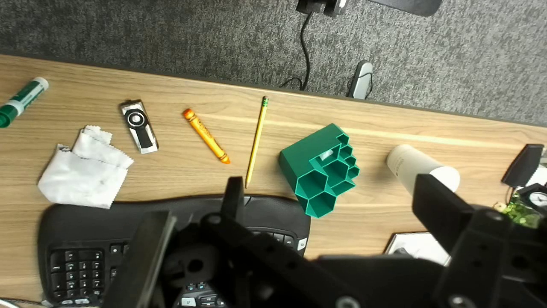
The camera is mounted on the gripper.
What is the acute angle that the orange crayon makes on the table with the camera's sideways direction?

Approximately 61°

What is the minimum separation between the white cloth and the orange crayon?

Approximately 10.7 cm

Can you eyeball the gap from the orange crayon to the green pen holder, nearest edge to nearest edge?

Approximately 8.3 cm

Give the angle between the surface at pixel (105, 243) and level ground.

Approximately 17°

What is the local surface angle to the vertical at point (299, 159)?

Approximately 2°

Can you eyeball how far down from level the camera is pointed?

Approximately 57°

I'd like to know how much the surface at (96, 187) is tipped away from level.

Approximately 11°

